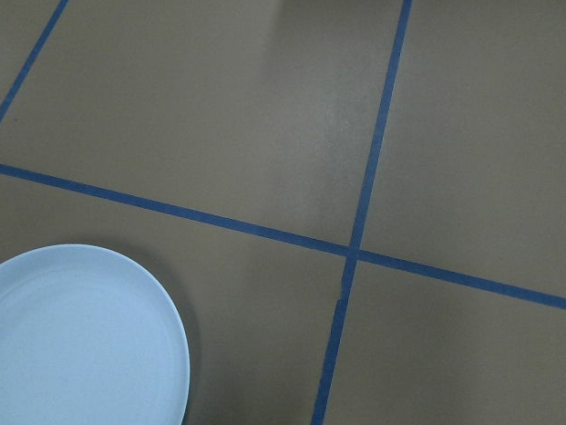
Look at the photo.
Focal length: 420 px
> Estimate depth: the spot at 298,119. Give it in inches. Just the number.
17.4
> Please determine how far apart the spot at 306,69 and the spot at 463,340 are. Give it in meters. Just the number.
0.314
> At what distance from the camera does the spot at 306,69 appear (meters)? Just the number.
0.463
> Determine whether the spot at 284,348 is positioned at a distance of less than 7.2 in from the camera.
No.
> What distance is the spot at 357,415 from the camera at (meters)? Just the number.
0.351
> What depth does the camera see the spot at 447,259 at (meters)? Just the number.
0.393
